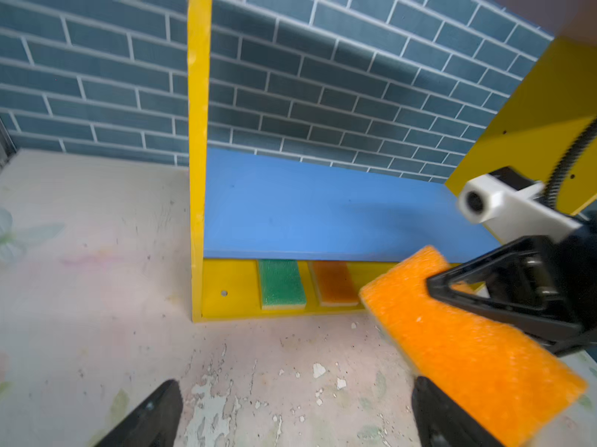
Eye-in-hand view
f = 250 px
Q1. If the gripper always grabs whichever remaining object is closest to the camera, would it grab the green sponge @ (279, 276) later than the outer orange sponge @ (510, 384)?
A1. Yes

Q2. Compared with the outer orange sponge @ (510, 384), does the green sponge @ (279, 276) need the focus ring turned more toward minimum focus?
A2. No

Q3. If I want to set a napkin beside the outer orange sponge @ (510, 384) on the side facing the green sponge @ (279, 276), which side of the outer orange sponge @ (510, 384) is that in the image, left or right?
A3. Left

Q4. Scanning the photo from left to right, which object comes up first: the green sponge @ (279, 276) or the outer orange sponge @ (510, 384)?
A4. The green sponge

